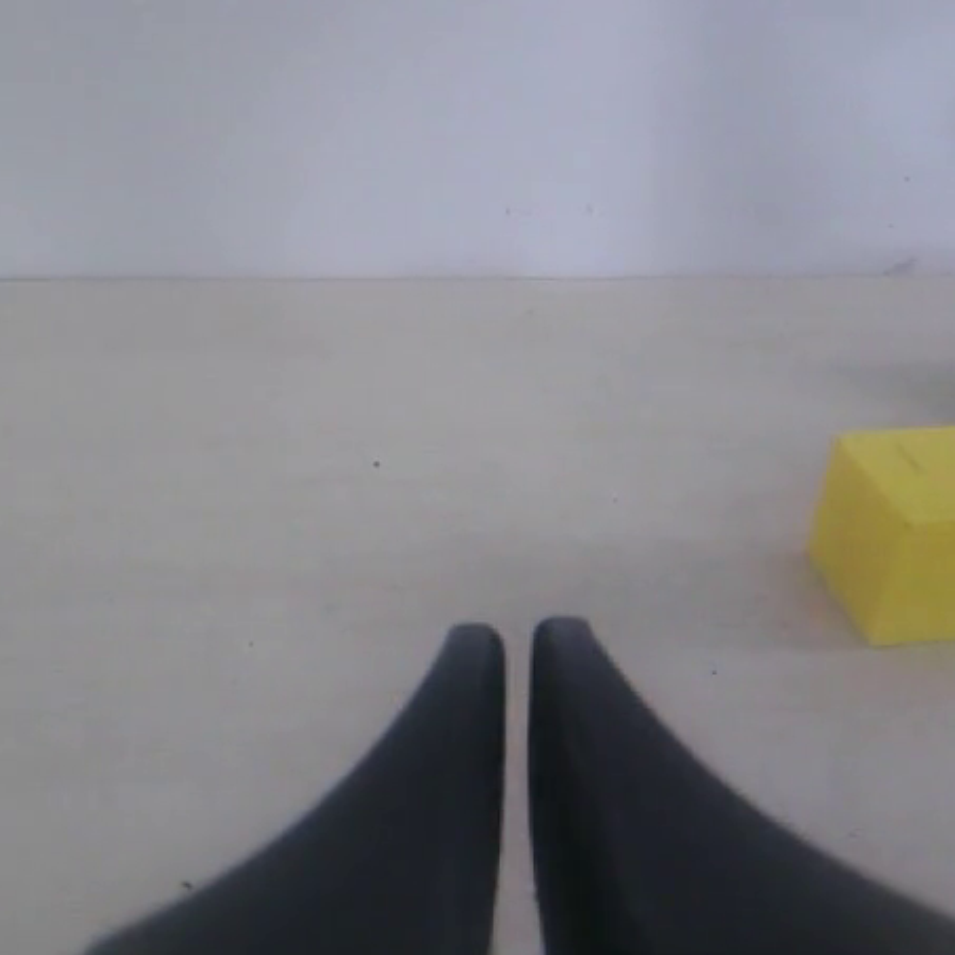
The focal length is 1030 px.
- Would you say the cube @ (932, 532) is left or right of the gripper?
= right
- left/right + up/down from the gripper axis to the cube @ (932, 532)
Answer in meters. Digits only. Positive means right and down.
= (0.143, 0.080)
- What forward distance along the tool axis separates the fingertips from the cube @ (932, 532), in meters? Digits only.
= 0.232
